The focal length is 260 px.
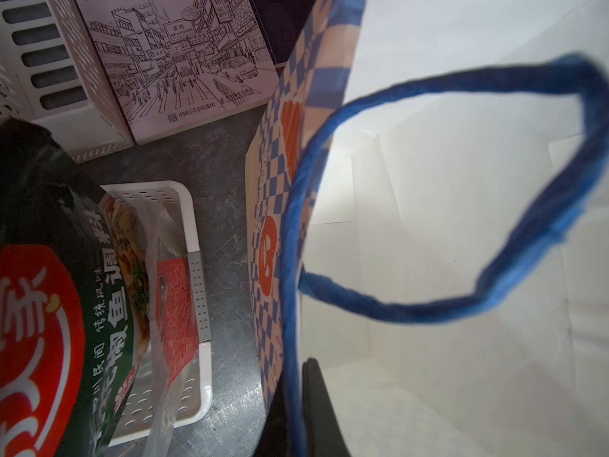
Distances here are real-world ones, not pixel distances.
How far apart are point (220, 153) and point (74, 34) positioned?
16.8cm

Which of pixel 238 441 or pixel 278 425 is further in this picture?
pixel 238 441

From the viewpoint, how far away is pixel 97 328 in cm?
14.4

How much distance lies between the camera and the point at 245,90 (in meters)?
0.326

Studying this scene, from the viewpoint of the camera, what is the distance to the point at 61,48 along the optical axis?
11.24 inches

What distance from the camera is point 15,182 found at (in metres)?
0.093

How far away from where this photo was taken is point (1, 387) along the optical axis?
3.49 inches

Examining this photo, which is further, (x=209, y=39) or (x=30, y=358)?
(x=209, y=39)

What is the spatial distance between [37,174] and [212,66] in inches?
10.69

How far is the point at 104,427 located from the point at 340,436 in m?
0.184

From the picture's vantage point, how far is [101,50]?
287 millimetres

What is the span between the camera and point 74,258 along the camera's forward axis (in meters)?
0.130

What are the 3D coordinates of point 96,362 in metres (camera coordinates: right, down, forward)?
(-0.116, 0.070, 0.141)

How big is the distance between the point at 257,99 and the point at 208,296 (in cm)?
24.3

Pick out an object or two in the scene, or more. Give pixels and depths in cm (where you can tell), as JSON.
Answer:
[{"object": "condiment packets", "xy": [36, 316], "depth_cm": 10.4}, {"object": "blue cord handle", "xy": [451, 80]}]

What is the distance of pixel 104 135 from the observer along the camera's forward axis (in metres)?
0.261

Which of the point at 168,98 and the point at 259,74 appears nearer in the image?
the point at 168,98

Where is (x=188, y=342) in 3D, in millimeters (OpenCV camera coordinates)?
(-106, 97, 232)
